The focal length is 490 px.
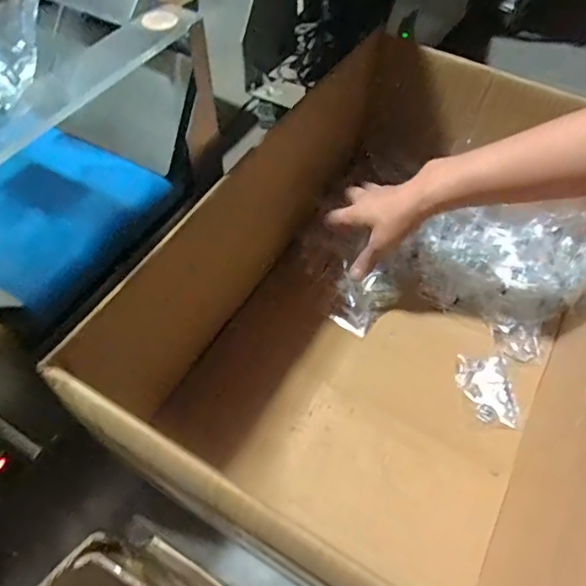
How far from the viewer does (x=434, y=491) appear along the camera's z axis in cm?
51.1

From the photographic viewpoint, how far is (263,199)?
0.654 m

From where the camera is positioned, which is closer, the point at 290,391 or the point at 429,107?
the point at 290,391

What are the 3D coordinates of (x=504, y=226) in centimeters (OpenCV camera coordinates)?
(28.0, -8.9, 64.4)

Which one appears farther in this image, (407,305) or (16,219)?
(407,305)

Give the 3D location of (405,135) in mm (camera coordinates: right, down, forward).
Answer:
(162, -226, 700)

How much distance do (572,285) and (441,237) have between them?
0.172 meters

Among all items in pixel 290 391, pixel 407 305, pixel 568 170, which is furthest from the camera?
pixel 407 305

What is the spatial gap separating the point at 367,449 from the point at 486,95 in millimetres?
444

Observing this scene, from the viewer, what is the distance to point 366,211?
53.5cm

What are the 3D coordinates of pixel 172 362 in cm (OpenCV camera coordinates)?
(-13.0, 7.5, 52.4)

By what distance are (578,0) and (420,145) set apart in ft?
2.467

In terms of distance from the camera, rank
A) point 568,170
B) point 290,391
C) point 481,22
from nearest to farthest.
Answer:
point 568,170
point 290,391
point 481,22

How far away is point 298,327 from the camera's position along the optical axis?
603 mm

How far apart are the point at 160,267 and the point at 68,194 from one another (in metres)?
0.183

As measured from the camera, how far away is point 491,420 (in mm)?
548

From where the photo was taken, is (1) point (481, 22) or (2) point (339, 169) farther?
(1) point (481, 22)

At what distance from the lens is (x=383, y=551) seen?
475mm

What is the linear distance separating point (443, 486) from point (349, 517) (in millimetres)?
106

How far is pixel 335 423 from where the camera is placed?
0.547 meters

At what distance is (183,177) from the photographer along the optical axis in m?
0.427

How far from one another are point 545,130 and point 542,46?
85.3 centimetres

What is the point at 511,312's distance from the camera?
2.009 feet
